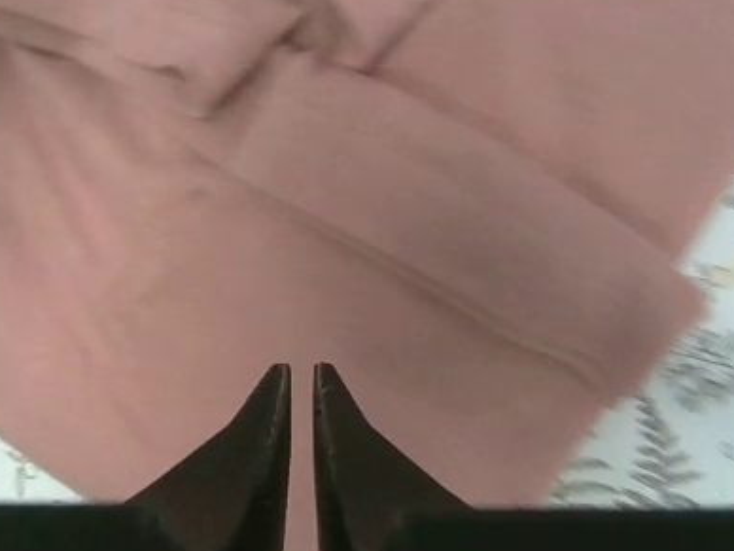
From where this photo was taken, how far away is point (252, 421)? -> 109 millimetres
From where this photo was taken, how far away is point (48, 398)? -> 253 millimetres
From where this photo was taken, how far away is point (46, 317)? -> 248 millimetres
From where this photo was taken, how far away is point (210, 139)? -> 230 millimetres
From where this photo was taken, how far away is point (611, 53)? -> 216 millimetres
From where this photo was taken, how far away is point (591, 404)? -> 219 millimetres
